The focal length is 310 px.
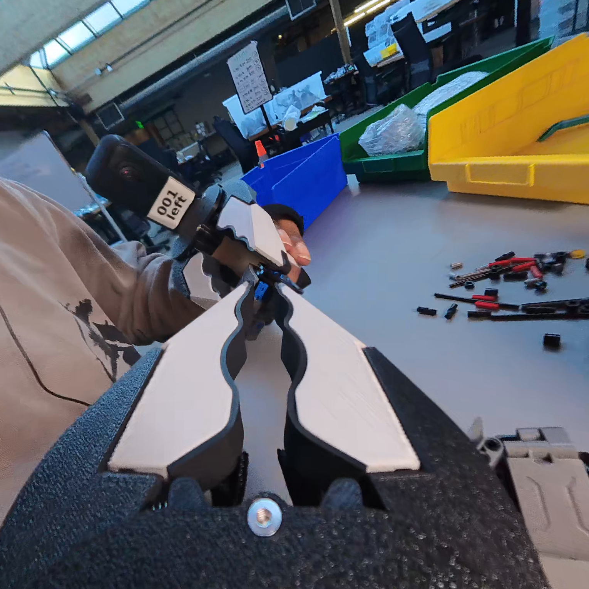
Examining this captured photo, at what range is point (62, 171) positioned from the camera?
2557mm

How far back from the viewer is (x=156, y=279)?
37.3 cm

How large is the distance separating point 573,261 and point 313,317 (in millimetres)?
278

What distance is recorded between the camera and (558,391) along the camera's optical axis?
0.193 metres

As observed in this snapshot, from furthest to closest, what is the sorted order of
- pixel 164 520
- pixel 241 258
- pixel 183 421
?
pixel 241 258 → pixel 183 421 → pixel 164 520

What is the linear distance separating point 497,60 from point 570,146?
11.35 inches

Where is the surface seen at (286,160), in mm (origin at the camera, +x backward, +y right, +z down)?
(-747, -24, -305)

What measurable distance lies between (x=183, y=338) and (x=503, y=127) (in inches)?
21.70

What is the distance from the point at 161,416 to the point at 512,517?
0.072 metres

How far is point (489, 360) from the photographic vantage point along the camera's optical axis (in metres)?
0.226

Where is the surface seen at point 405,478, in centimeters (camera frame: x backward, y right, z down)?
(-6.1, 2.1, 3.7)

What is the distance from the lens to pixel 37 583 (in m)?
0.038

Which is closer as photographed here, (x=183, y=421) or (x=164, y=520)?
(x=164, y=520)

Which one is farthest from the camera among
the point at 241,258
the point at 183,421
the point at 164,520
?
the point at 241,258

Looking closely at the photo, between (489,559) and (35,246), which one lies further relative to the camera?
(35,246)

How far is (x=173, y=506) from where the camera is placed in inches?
2.03

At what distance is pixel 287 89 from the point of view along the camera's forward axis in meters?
2.681

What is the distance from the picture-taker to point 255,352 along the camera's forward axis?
0.333 m

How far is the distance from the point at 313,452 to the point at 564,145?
561 mm

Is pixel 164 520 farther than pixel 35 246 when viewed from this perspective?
No

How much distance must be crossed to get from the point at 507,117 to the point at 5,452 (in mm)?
641

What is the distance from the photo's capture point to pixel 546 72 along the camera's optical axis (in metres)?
0.472

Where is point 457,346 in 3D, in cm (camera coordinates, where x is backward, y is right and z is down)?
(-24.6, 12.2, 4.1)
